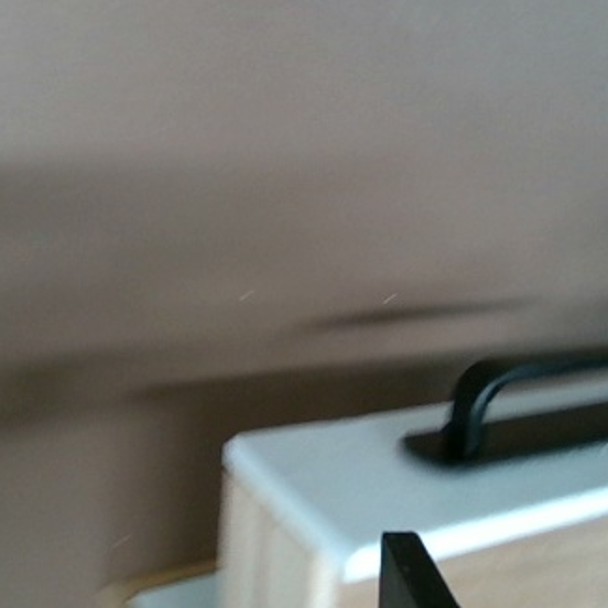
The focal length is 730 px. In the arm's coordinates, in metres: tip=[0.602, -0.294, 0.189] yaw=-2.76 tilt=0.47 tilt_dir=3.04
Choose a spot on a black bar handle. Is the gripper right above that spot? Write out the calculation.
Black bar handle: pixel (494, 374)
Spot straight below the gripper: (11, 290)
Error right in the picture ≈ 0.153 m
Error up in the picture ≈ -0.014 m
Picture right, in the arm's axes = (cos(yaw), sin(yaw)) = (cos(-2.76), sin(-2.76)) = (-0.928, -0.372)
Picture up, in the arm's axes = (-sin(yaw), cos(yaw)) = (0.372, -0.928)
Move = error right × picture right + error up × picture up = 0.153 × (-0.928, -0.372) + (-0.014) × (0.372, -0.928) = (-0.147, -0.044) m
Target = tip + move = (0.602, -0.294) + (-0.147, -0.044) = (0.455, -0.338) m
Distance to move = √((-0.147)² + (-0.044)²) = 0.153 m
Lined up (within 0.02 m)? 0.153 ≥ 0.02, so no
